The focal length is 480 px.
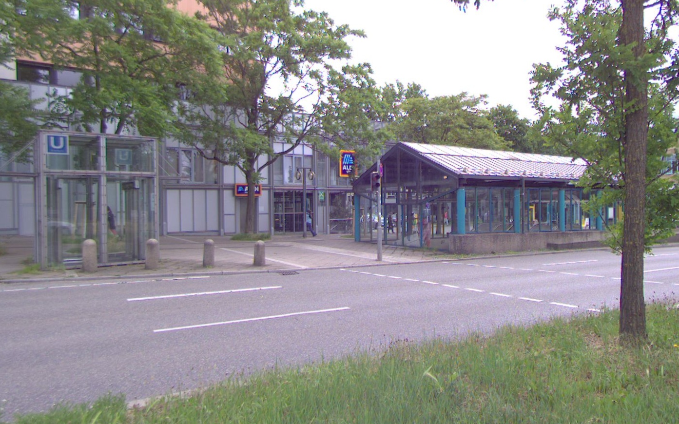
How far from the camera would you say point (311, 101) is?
23.5 meters

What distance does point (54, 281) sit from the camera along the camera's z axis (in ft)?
36.9

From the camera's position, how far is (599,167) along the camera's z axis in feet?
15.2

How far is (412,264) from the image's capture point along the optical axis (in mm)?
14265

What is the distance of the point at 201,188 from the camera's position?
29.3 metres

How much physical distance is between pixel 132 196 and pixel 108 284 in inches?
187

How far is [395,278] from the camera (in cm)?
1097

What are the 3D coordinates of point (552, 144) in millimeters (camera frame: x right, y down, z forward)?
(2199, -665, 4820)

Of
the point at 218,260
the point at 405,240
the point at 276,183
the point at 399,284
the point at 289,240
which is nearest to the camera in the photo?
the point at 399,284

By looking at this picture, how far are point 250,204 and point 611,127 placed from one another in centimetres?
2871

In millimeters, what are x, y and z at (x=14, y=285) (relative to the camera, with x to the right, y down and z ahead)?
(-6941, 1518, 10767)

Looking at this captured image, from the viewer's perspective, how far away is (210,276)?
12198mm

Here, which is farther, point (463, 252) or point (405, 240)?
point (405, 240)

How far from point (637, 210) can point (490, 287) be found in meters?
5.35

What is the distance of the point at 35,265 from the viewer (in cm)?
1275

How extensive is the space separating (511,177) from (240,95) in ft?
43.8

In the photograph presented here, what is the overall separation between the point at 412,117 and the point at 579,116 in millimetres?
28583

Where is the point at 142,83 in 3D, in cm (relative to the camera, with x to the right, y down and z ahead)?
(-644, -404, 1611)

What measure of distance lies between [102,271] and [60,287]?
7.33 ft

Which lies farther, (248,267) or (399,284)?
(248,267)

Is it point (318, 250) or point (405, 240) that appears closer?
point (318, 250)

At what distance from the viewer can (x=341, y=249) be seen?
1887 centimetres

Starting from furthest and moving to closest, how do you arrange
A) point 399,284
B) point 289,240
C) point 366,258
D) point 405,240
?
point 289,240 > point 405,240 > point 366,258 > point 399,284
